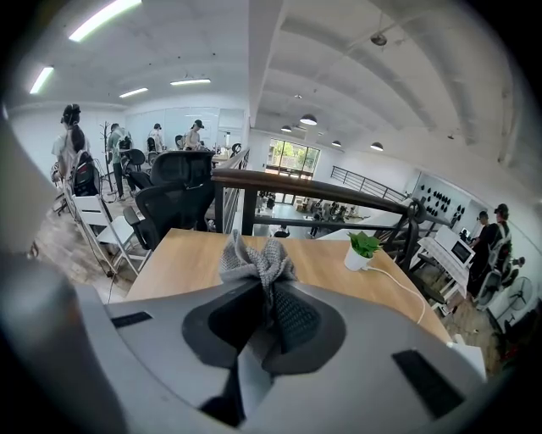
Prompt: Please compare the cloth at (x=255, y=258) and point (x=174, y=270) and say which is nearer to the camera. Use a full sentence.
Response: Between the cloth at (x=255, y=258) and point (x=174, y=270), the lens is nearest to the cloth at (x=255, y=258).

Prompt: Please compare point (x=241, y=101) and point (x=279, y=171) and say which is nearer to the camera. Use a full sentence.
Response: Between point (x=241, y=101) and point (x=279, y=171), the lens is nearest to point (x=241, y=101).

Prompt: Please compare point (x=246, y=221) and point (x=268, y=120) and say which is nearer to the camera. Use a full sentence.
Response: Between point (x=246, y=221) and point (x=268, y=120), the lens is nearest to point (x=246, y=221).

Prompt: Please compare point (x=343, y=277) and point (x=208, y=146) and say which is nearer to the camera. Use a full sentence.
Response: Between point (x=343, y=277) and point (x=208, y=146), the lens is nearest to point (x=343, y=277).

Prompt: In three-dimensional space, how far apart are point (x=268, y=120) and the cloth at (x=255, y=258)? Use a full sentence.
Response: Between point (x=268, y=120) and the cloth at (x=255, y=258), the distance is 23.8 feet.

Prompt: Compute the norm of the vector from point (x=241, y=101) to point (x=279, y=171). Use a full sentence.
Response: The distance separating point (x=241, y=101) and point (x=279, y=171) is roughly 14.1 feet.

